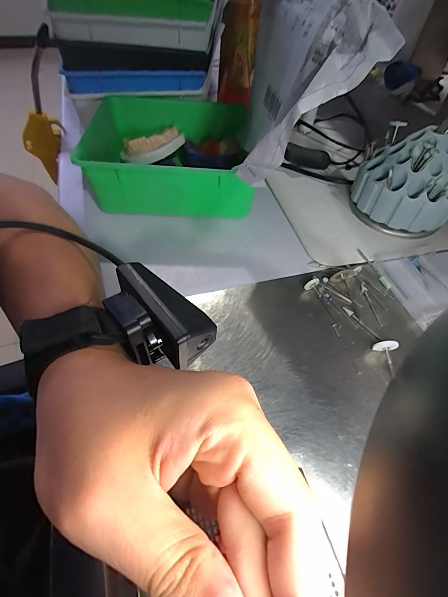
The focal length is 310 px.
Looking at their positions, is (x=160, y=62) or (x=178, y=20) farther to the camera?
(x=160, y=62)

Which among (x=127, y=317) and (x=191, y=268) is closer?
(x=127, y=317)

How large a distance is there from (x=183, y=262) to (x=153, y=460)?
20.7 cm

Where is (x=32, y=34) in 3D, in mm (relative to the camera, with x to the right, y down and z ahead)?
(-245, -338, 398)

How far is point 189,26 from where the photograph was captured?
0.34m

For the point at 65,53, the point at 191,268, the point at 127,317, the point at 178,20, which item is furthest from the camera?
the point at 65,53

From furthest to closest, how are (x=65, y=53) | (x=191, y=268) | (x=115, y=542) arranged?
(x=65, y=53) > (x=191, y=268) > (x=115, y=542)

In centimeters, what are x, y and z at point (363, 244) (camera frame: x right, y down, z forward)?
(16.7, -6.5, 37.2)

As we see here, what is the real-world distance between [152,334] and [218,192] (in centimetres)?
18.5

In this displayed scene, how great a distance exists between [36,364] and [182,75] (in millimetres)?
385

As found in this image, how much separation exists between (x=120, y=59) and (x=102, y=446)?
426mm

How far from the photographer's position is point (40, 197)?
273mm

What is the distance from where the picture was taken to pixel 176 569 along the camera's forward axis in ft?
0.30

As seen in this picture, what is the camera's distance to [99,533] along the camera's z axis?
92 millimetres

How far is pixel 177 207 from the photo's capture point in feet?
1.06

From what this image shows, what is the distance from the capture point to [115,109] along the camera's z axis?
369 millimetres

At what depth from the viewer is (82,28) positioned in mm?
329

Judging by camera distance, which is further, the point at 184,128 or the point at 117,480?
the point at 184,128

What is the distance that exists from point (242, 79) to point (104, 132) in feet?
0.78

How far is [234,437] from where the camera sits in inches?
4.12

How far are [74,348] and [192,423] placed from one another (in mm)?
78

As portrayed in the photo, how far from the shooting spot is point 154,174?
0.28 metres

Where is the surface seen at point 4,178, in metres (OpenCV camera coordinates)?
(-0.183, -0.100, 0.260)
